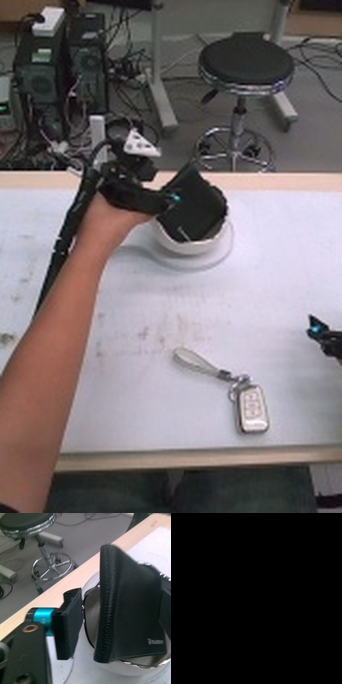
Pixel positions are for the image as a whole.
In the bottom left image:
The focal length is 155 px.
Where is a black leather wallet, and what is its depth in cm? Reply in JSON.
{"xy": [127, 613], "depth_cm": 13.9}
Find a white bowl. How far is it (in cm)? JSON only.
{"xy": [135, 670], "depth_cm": 15.2}
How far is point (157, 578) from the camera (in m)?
0.181
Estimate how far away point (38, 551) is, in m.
1.559
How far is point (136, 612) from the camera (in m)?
0.148
